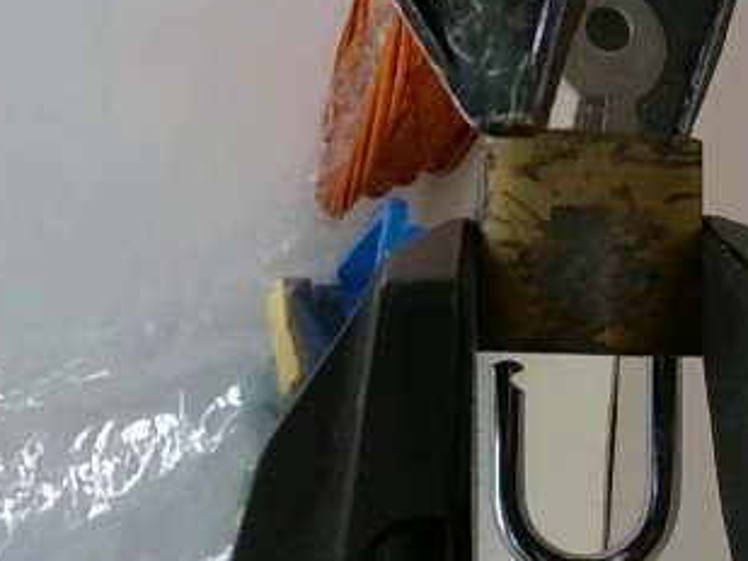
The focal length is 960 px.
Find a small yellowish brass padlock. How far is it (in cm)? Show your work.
Location: (587, 245)
Opposite edges: (589, 131), (589, 354)
Apparent span = 354 - 131 = 223 px
Physical span: about 2.2 cm
Depth = focal length * physical span / apparent span = 960 * 2.2 / 223 = 9.5 cm
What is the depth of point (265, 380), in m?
0.535
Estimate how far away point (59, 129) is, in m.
0.658
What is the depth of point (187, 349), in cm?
55.3
